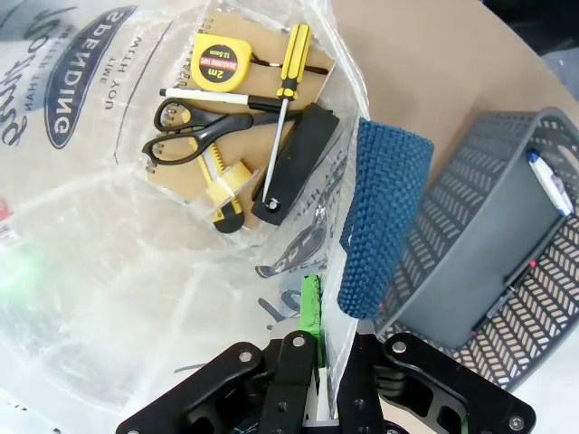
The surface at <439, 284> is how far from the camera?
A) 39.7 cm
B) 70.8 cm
A
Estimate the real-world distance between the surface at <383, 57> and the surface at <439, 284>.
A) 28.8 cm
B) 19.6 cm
A
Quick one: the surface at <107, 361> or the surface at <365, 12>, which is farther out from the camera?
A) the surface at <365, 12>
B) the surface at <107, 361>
A
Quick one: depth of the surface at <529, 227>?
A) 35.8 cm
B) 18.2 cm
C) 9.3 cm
A
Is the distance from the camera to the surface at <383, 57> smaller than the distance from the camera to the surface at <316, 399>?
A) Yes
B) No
B
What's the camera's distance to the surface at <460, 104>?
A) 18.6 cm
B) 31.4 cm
B
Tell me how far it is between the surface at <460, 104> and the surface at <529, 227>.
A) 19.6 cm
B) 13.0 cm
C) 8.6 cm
A
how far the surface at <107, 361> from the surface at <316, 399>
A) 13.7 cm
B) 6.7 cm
A
